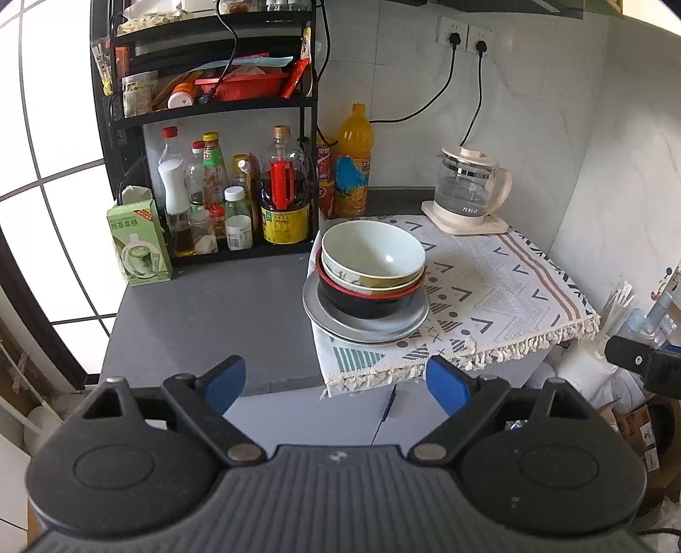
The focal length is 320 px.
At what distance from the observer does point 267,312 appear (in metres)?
0.521

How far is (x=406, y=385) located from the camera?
54.4 cm

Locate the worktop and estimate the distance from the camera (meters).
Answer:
(204, 306), 0.519 meters

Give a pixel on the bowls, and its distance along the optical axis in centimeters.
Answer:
(372, 259), 51.3 centimeters

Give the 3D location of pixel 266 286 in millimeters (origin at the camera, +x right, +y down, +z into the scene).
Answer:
(-129, 3, 569)

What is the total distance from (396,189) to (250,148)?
1.317 ft

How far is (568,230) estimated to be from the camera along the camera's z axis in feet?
3.591

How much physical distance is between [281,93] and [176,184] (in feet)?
0.825

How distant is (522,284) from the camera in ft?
2.004

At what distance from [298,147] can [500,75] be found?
25.28 inches

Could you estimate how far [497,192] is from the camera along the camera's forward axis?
2.450 ft

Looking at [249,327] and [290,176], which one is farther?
[290,176]

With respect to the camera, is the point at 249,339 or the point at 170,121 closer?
the point at 249,339

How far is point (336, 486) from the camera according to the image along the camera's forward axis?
1.97 inches

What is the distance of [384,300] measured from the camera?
42.0 cm

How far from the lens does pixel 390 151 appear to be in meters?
0.769

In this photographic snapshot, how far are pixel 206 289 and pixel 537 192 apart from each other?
1129mm

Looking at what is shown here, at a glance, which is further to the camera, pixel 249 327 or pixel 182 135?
pixel 182 135

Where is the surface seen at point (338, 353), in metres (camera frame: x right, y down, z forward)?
(0.001, 0.099, 0.456)
